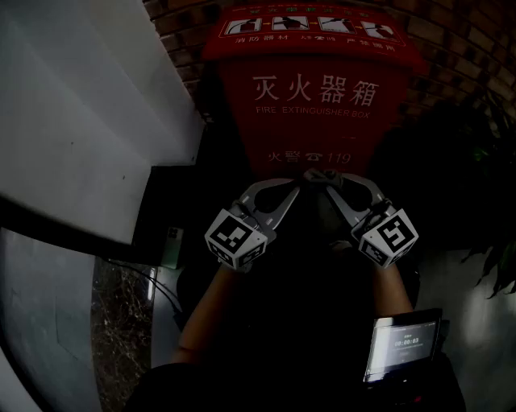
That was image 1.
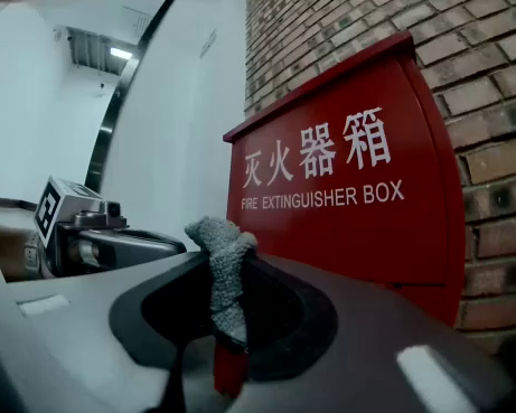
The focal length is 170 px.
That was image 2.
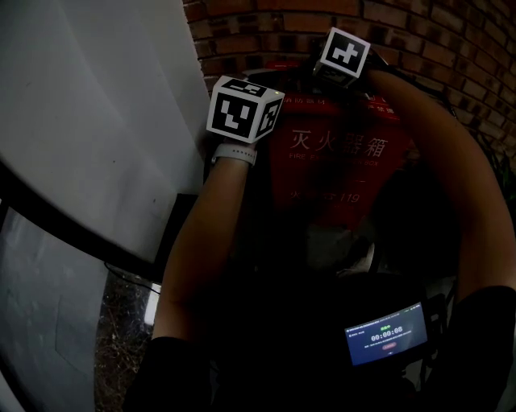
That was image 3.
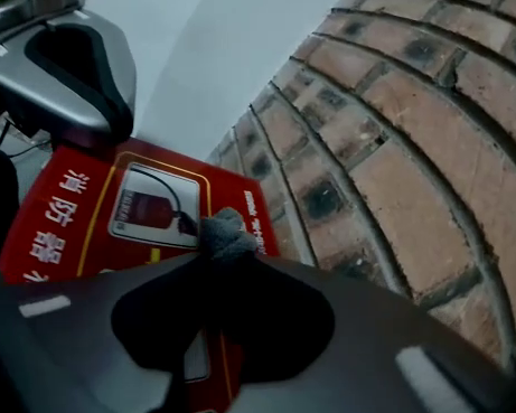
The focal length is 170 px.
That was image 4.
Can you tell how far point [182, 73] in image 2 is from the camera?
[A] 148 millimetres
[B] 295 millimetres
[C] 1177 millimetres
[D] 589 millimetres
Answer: [D]
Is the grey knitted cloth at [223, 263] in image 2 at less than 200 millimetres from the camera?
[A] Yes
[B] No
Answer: [A]
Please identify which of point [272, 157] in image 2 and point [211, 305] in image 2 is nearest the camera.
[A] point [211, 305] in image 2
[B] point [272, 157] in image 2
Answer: [A]
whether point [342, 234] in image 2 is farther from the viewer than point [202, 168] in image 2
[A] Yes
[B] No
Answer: [B]
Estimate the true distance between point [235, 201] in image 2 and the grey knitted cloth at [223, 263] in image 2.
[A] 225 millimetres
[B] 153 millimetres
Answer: [A]
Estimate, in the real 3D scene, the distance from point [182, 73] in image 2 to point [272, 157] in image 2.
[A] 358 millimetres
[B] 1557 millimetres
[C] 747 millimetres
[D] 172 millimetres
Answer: [C]
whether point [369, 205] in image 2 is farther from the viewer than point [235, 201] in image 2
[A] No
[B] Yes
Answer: [A]
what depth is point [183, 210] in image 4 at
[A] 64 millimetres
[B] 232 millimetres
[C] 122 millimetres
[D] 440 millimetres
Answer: [C]
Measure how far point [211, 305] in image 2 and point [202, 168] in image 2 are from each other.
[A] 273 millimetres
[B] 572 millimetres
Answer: [B]
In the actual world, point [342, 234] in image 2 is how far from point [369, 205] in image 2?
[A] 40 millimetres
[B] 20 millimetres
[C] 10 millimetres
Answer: [A]
